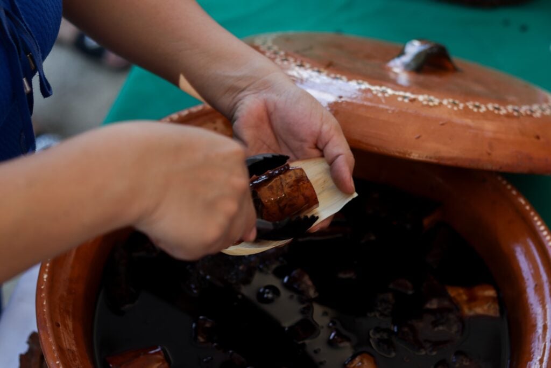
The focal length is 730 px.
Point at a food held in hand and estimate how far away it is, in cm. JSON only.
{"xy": [282, 193], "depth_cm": 54.9}
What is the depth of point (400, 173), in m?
0.723
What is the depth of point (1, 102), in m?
0.514
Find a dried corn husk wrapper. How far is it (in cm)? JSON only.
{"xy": [322, 210], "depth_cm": 60.1}
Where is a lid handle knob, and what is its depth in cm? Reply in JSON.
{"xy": [422, 57], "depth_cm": 69.6}
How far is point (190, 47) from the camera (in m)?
0.673
